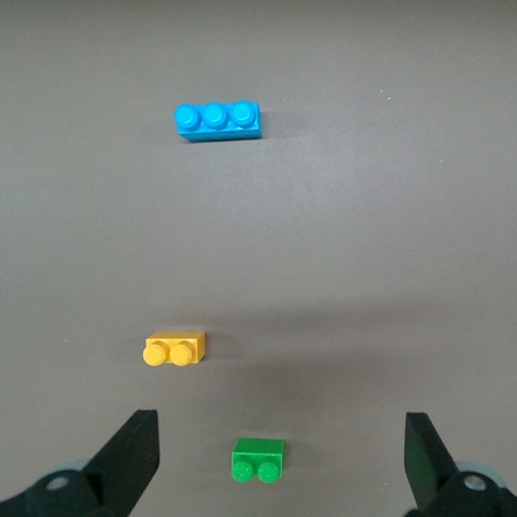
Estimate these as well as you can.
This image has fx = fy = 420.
Which vertical direction in the image should the gripper move in to line up with the block seen at (x=214, y=121)? Answer: Up.
Given the green two-stud brick seen at (x=257, y=457), is the block seen at (x=214, y=121) down or up from it in the picture? Answer: Up.
Would the gripper's fingertips be short of the block seen at (x=214, y=121) after a 66 cm push forward? Answer: No.
Is rightward gripper motion going to take it toward the green two-stud brick seen at (x=257, y=457)? Answer: No.
If the gripper stays put, does the block seen at (x=214, y=121) need to shift left to align with it? Answer: No.
